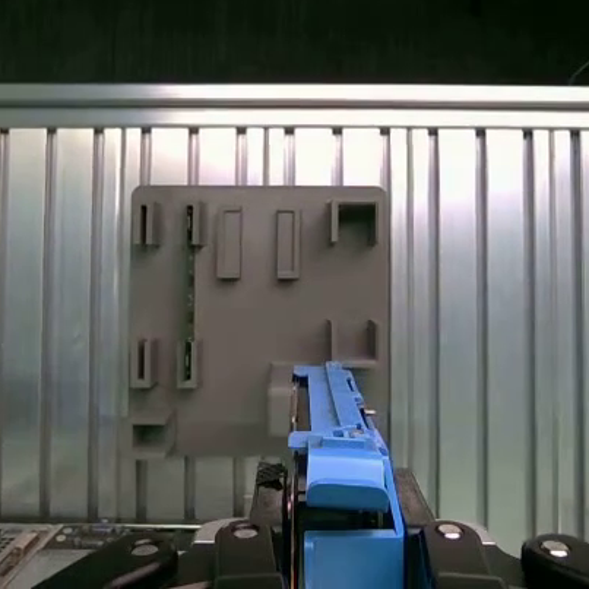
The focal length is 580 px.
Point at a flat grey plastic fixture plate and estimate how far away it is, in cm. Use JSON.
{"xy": [257, 268], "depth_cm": 46.3}
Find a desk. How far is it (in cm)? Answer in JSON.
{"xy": [564, 325], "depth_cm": 47.4}
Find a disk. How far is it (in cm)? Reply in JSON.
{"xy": [335, 452], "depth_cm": 13.6}
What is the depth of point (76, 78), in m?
1.267
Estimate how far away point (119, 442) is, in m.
0.468
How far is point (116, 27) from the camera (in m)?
1.270
